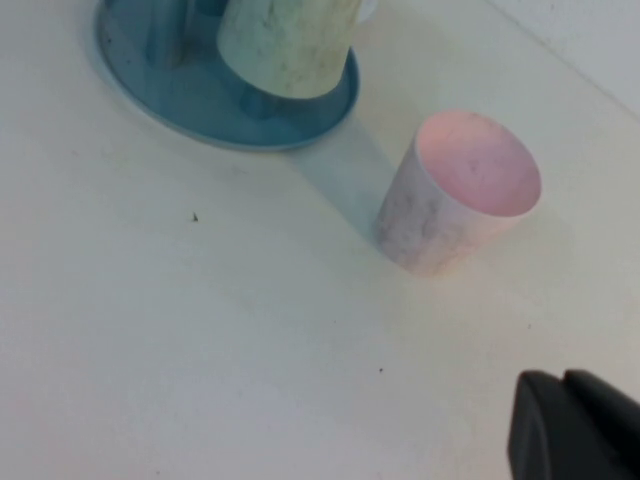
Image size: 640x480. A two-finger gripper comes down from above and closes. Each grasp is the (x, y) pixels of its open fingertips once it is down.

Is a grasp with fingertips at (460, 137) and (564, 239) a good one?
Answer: No

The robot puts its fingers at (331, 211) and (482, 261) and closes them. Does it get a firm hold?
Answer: No

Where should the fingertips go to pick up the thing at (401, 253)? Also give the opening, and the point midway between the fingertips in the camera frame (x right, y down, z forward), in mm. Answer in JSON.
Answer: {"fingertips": [[394, 149], [516, 241]], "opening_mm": 90, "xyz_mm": [83, -36, 357]}

